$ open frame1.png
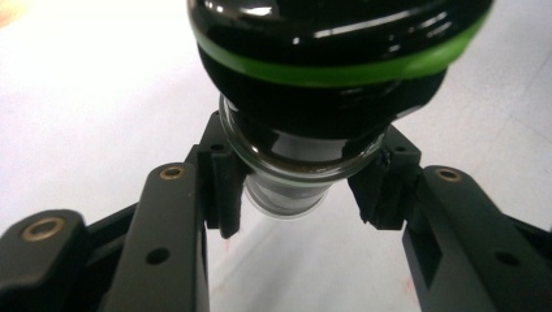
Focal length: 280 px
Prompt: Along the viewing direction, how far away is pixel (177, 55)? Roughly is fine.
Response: roughly 10 in

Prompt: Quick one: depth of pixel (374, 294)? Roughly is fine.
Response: roughly 7 in

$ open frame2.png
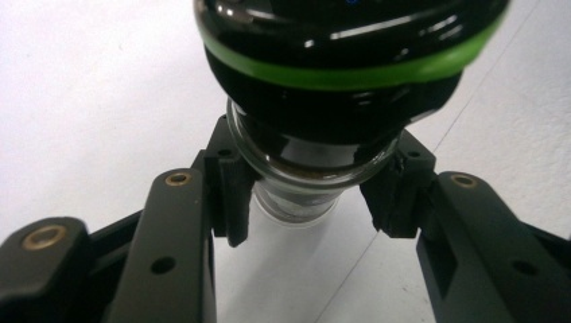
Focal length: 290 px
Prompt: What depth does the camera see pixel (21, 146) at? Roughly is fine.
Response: roughly 6 in

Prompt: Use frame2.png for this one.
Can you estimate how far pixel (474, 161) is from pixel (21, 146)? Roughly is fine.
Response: roughly 10 in

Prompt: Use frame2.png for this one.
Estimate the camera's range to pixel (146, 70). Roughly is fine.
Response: roughly 7 in

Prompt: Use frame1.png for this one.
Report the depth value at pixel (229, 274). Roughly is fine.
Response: roughly 7 in

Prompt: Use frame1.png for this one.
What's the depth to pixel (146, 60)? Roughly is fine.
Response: roughly 10 in

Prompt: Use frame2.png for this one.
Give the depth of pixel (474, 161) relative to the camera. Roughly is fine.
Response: roughly 7 in

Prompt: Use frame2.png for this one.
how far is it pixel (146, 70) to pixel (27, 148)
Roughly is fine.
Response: roughly 3 in

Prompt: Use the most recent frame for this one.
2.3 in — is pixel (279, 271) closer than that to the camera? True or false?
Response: false

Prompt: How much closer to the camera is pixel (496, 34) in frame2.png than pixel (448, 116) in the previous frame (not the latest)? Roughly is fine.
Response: 2 in

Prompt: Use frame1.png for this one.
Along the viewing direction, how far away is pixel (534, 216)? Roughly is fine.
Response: roughly 9 in

